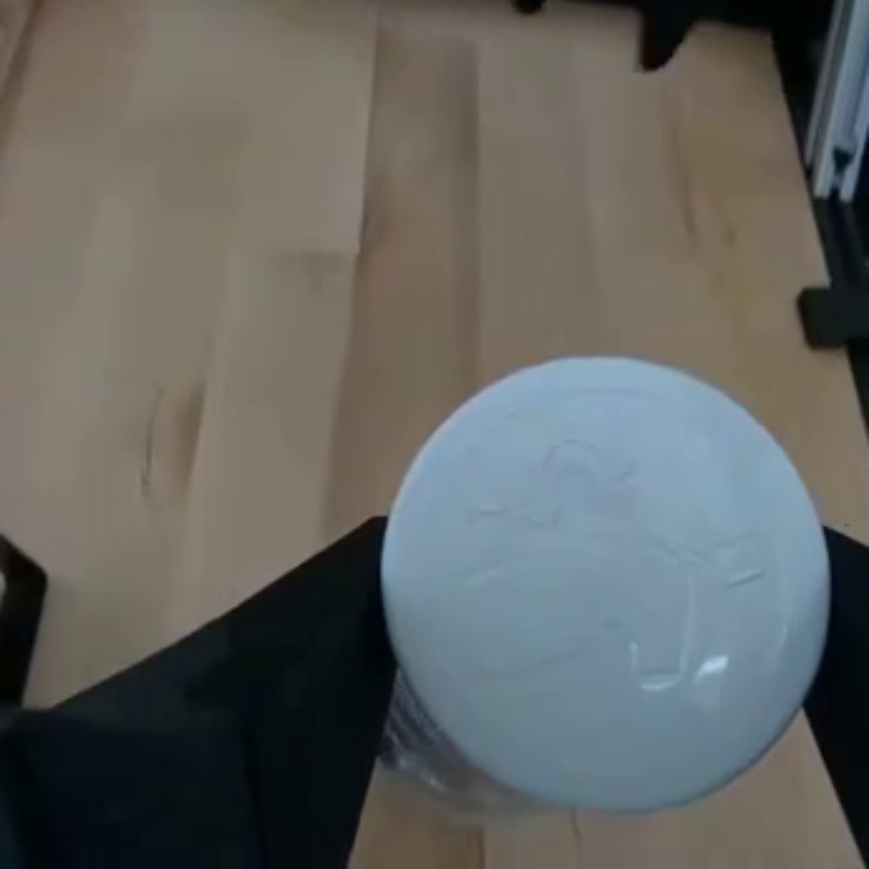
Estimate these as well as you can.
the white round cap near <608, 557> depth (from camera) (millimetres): 87
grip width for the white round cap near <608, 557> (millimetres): 48
